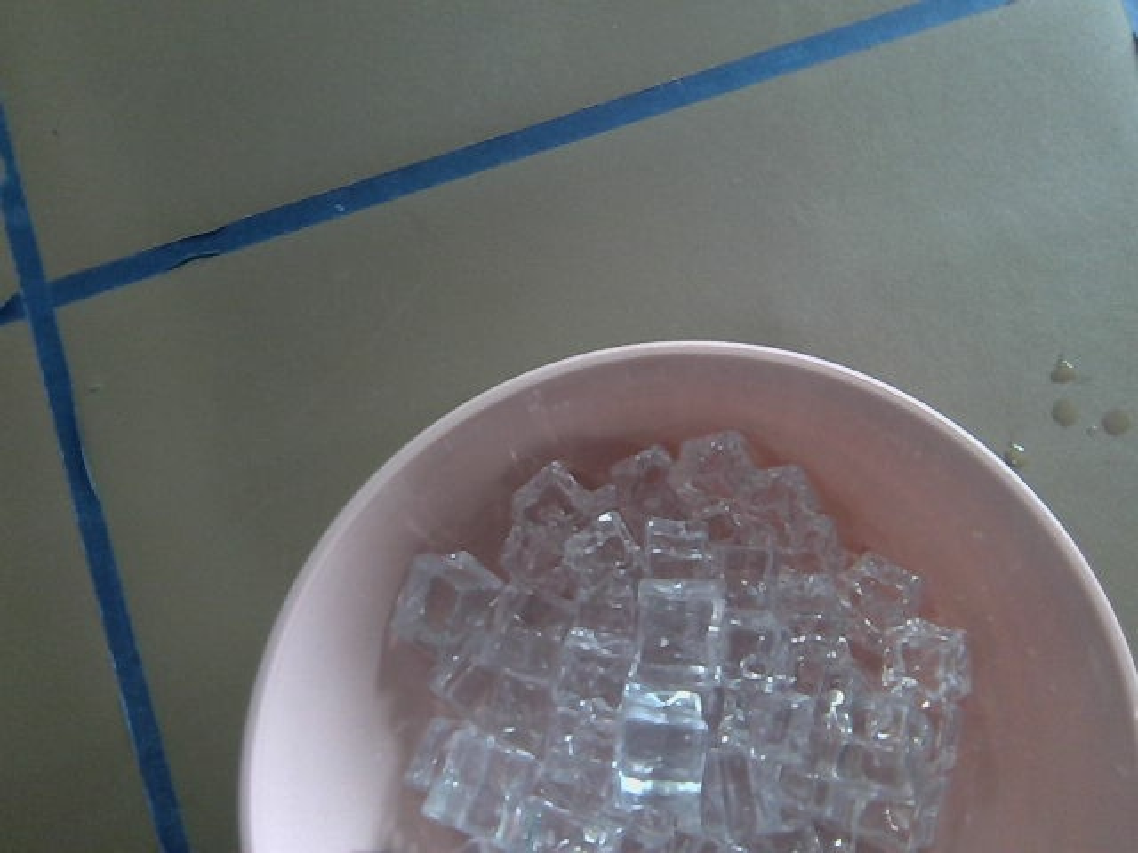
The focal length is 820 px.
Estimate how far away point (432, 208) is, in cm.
29.6
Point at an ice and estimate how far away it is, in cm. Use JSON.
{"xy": [448, 590], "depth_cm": 24.3}
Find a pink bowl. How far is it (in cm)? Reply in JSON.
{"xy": [914, 489], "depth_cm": 21.2}
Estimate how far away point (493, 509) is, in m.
0.248
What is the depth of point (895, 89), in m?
0.292
